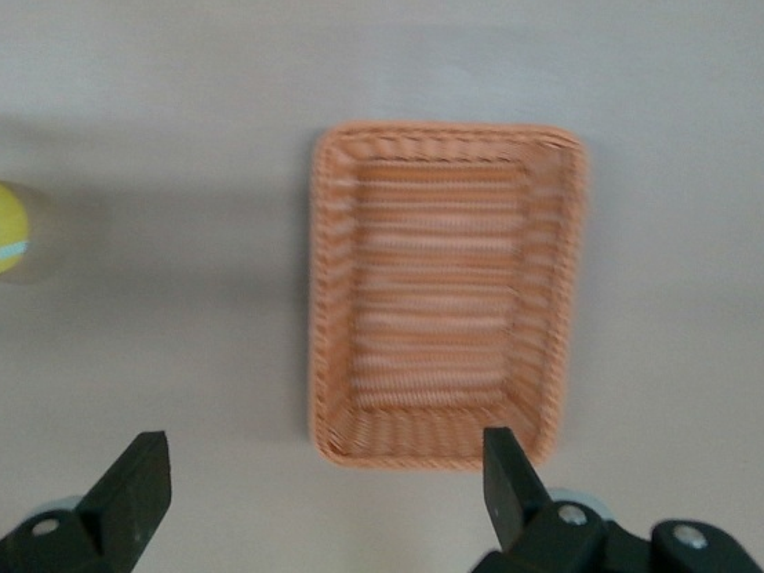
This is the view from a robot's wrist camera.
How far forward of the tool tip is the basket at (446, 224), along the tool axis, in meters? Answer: Around 0.386 meters
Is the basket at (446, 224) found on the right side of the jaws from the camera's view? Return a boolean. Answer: True
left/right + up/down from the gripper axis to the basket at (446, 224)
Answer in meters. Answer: 0.100 meters right, 0.035 meters up
